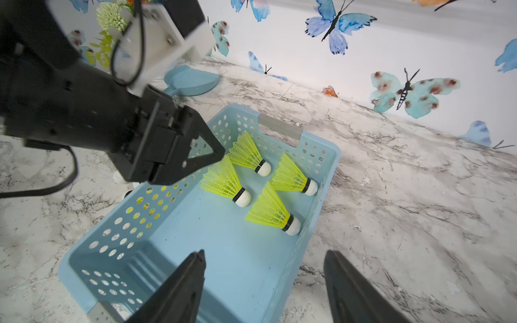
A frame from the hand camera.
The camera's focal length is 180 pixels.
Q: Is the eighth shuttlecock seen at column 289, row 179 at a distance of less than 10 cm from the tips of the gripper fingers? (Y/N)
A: N.
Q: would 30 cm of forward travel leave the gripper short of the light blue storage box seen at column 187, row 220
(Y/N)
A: N.
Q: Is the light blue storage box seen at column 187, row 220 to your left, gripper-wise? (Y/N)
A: Y.
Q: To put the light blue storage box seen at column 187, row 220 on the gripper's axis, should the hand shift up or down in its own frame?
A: Down.
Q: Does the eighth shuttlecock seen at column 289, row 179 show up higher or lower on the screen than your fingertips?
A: Higher.
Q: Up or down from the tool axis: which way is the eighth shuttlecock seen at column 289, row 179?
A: Down.
